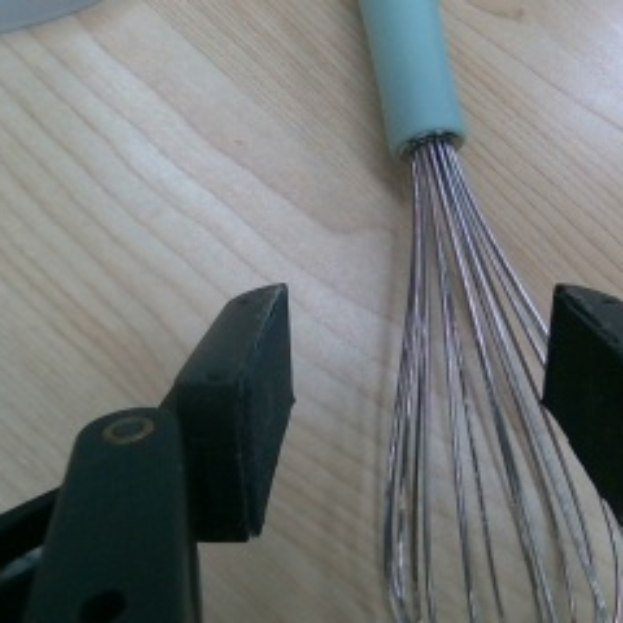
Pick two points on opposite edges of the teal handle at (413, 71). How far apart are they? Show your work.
Physical size ≈ 2.1 cm
Opposite edges: (378, 79), (449, 64)
Apparent size = √((449 − 378)² + (79 − 64)²) = 73 px
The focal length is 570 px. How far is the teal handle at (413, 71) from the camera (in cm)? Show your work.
Depth = focal length × physical size / apparent size = 570 × 2.1 / 73 = 16.4 cm
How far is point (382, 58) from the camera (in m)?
0.162
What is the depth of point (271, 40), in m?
0.172
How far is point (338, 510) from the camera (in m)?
0.150
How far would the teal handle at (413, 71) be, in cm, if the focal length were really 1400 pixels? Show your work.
Depth = focal length × physical size / apparent size = 1400 × 2.1 / 73 = 40.3 cm
